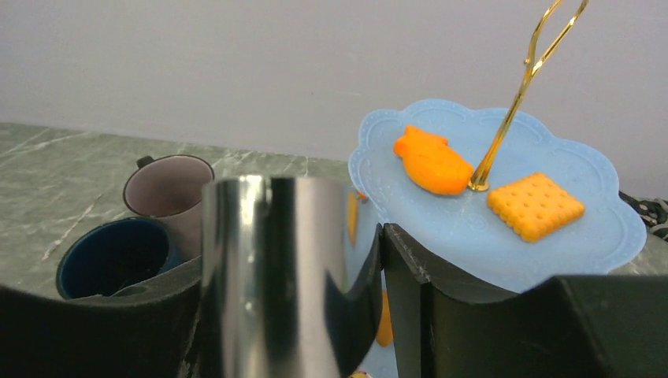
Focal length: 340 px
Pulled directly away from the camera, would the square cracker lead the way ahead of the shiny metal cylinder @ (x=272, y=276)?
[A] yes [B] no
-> [A] yes
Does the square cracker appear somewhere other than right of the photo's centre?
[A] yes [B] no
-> [B] no
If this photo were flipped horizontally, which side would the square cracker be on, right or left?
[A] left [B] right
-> [A] left
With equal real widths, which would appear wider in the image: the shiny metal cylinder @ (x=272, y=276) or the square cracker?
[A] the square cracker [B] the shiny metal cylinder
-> [B] the shiny metal cylinder
